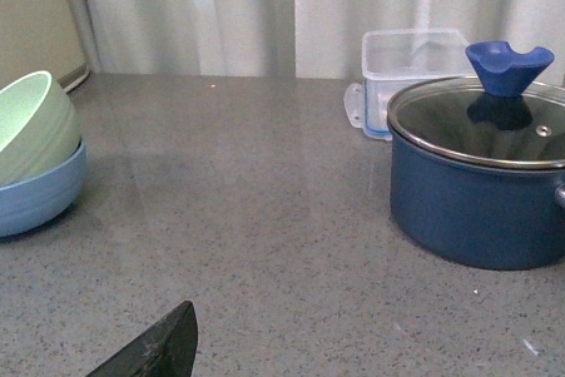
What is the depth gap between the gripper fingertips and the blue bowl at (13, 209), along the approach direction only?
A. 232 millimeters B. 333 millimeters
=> A
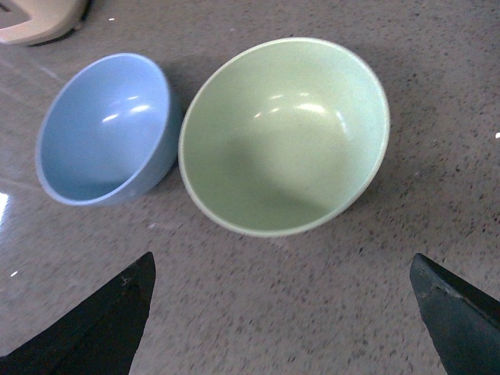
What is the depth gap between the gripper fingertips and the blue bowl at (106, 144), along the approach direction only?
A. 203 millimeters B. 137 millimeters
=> A
